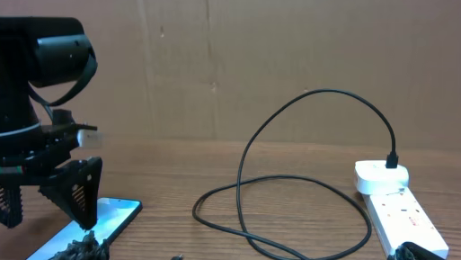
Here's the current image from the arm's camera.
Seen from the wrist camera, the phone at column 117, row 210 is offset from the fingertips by 20 centimeters left.
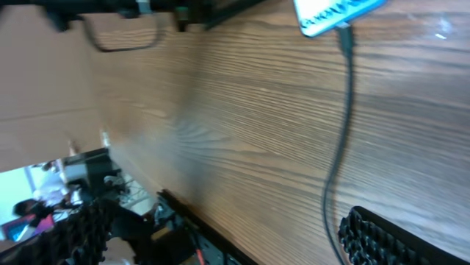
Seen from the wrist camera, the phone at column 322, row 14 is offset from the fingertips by 8 centimeters right.
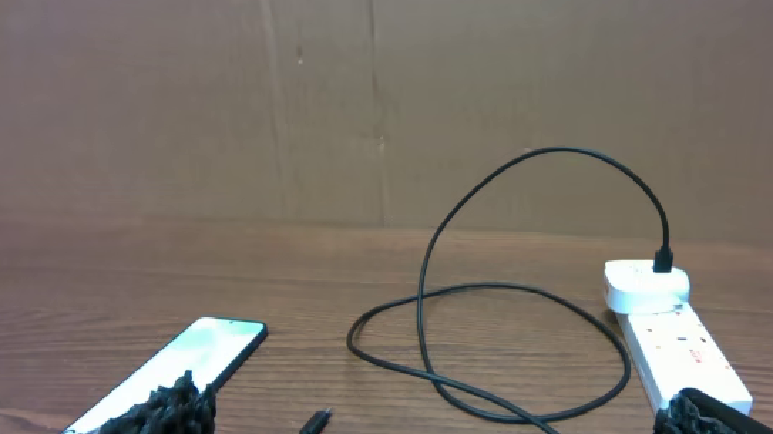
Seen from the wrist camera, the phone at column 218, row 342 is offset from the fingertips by 20 centimeters left.
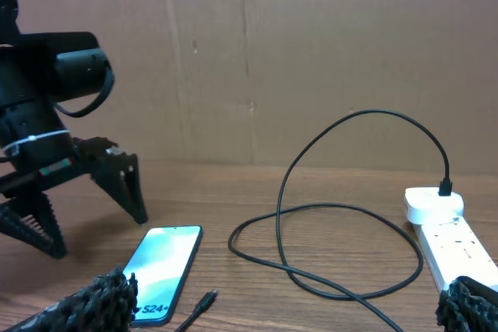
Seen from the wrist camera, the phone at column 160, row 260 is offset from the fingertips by 16 centimeters left.
